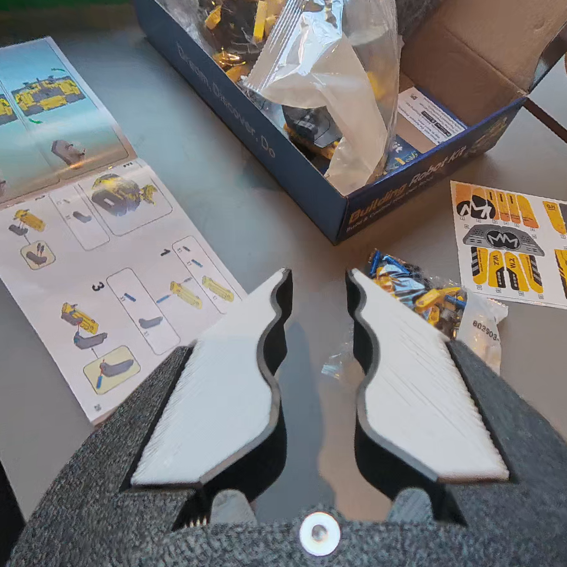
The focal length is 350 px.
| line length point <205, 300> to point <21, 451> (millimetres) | 137 |
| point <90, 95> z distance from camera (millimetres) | 349 |
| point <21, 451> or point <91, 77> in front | point <21, 451> |
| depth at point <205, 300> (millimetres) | 266 |
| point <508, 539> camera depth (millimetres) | 48 |
